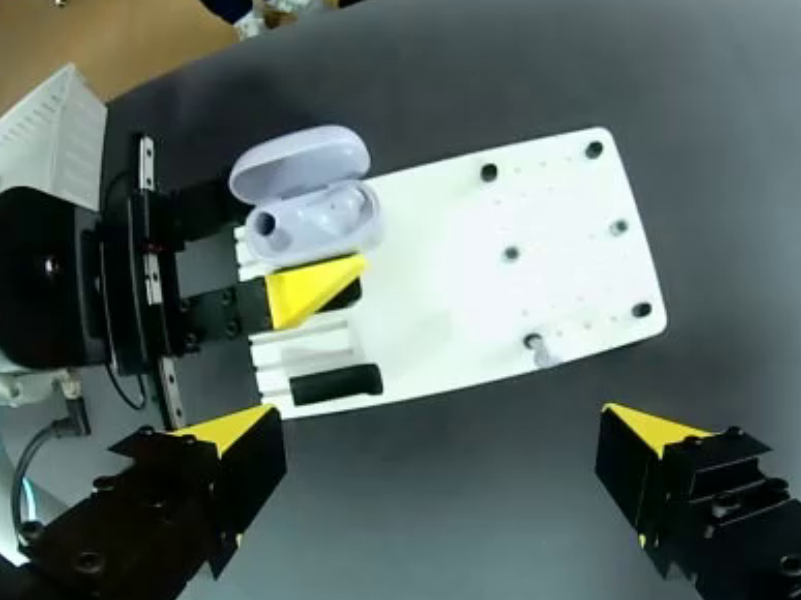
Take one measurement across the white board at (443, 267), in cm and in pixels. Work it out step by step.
Real size ≈ 15.9 cm
Edges: (420, 165), (470, 385)
Apparent size = √((470 - 420)² + (385 - 165)²) = 226 px
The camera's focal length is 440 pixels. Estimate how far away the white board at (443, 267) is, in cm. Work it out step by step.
Depth = focal length · real size / apparent size = 440 · 15.9 / 226 = 31.0 cm
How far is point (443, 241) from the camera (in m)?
0.303
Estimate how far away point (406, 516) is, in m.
0.279
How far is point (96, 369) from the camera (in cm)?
30.5
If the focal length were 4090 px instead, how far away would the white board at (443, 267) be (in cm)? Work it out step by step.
Depth = focal length · real size / apparent size = 4090 · 15.9 / 226 = 287.7 cm
